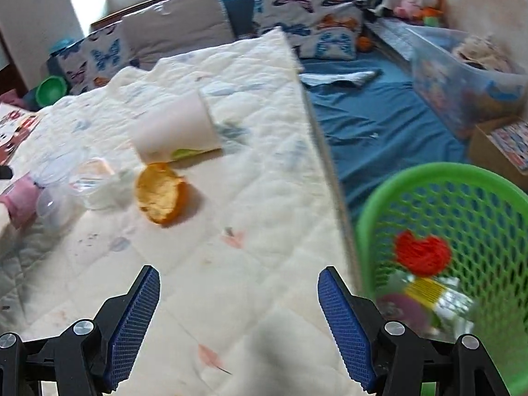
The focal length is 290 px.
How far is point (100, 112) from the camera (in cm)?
48.3
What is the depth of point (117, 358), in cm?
6.7
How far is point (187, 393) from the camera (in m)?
0.147
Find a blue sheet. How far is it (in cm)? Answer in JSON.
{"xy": [370, 122], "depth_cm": 79.5}
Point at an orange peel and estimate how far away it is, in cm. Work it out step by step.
Position in the image: (160, 193)
Edges: (142, 212), (179, 175)
Size in the image = sqrt((179 - 142)^2 + (212 - 175)^2) = 52 px
True size ≈ 4.8 cm
Distance = focal length * true size / size in the image = 290 * 4.8 / 52 = 26.8 cm
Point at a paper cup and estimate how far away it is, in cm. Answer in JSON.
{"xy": [176, 129], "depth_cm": 27.2}
